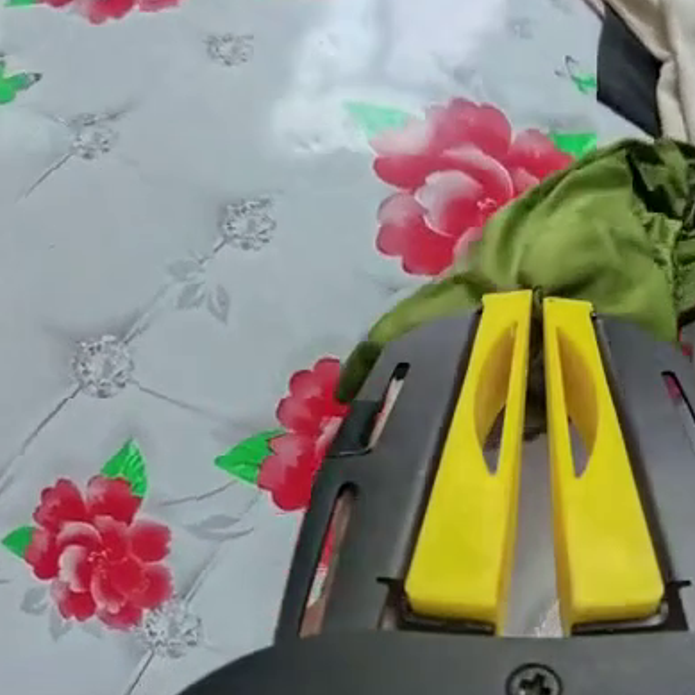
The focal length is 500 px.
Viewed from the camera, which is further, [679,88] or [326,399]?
[679,88]

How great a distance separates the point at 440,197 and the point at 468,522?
1.022 feet

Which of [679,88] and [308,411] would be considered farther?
[679,88]

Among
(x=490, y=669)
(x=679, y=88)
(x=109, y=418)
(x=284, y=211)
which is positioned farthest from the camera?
(x=679, y=88)

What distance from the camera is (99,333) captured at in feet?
0.908

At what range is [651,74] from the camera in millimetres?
463

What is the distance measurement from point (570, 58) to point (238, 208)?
1.260ft

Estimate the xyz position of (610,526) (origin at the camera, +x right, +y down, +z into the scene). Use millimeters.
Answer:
(37, 28, 65)

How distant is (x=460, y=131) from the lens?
0.369m

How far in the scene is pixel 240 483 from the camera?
0.276m

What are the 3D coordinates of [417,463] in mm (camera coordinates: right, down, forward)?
(11, 19, 82)

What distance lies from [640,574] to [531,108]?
1.435 feet

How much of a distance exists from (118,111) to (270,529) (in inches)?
10.57

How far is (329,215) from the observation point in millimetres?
326

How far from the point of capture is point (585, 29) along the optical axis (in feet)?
1.499

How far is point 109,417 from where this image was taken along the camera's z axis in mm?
268

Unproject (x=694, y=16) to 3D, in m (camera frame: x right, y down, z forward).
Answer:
(0.397, -0.422, 0.432)

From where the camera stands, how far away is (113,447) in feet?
0.870

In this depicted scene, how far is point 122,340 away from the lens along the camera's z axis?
27.9 cm

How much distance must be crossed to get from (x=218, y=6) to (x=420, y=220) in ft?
0.773

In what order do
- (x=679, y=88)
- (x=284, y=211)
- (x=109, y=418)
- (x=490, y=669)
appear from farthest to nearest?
(x=679, y=88)
(x=284, y=211)
(x=109, y=418)
(x=490, y=669)

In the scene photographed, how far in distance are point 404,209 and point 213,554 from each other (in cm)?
24.3

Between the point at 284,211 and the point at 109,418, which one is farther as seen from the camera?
the point at 284,211
